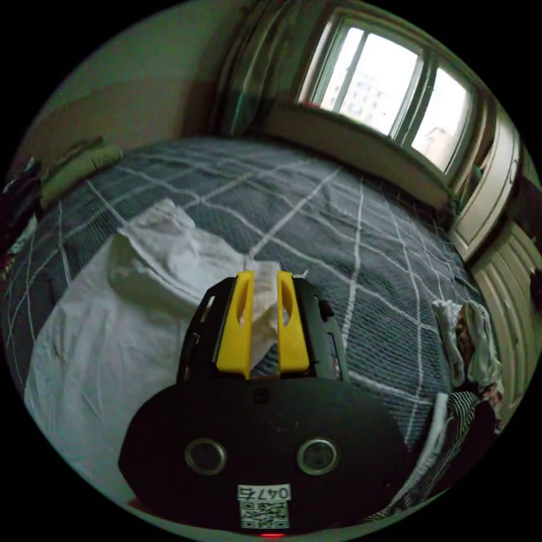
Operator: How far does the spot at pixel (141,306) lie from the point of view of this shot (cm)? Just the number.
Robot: 14.9
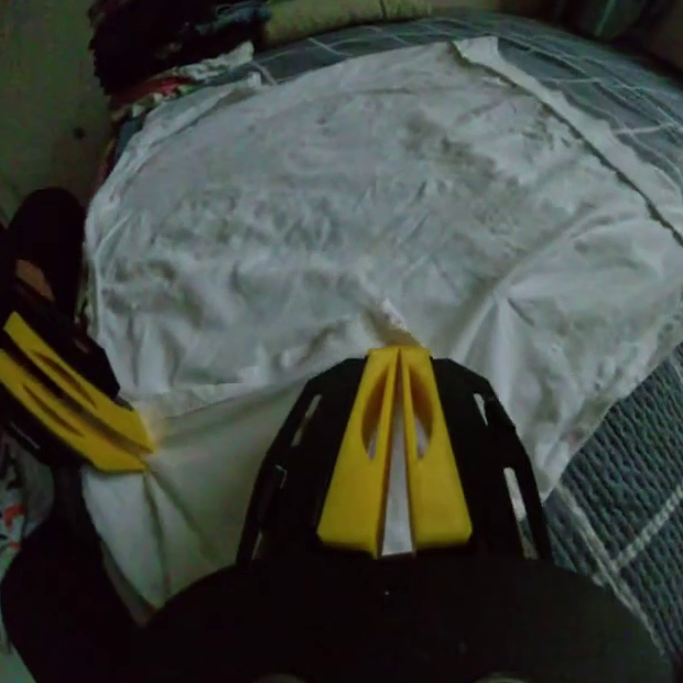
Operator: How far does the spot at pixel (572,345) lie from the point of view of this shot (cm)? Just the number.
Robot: 18.7
